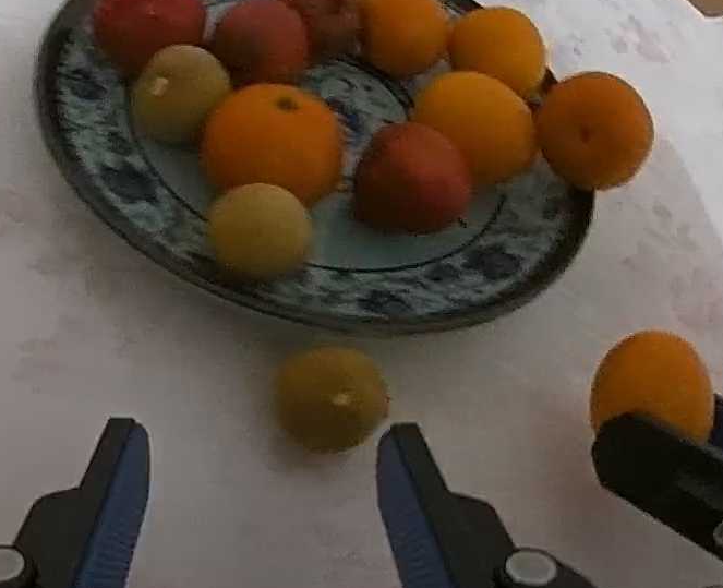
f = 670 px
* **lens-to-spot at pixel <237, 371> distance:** 6.0 inches.
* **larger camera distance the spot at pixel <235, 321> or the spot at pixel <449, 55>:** The spot at pixel <449, 55>.
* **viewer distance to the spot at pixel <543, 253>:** 7.3 inches.
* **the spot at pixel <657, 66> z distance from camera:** 11.9 inches.
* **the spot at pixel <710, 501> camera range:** 4.4 inches.
